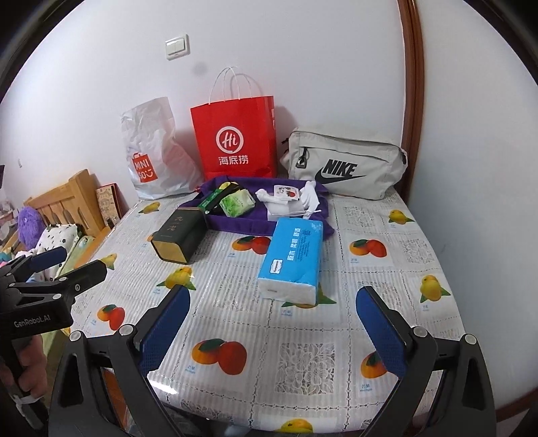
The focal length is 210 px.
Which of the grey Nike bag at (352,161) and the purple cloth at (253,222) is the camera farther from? The grey Nike bag sits farther back.
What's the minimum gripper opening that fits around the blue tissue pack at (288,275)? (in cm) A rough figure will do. roughly 9 centimeters
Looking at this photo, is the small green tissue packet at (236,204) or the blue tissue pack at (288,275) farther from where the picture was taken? The small green tissue packet sits farther back.
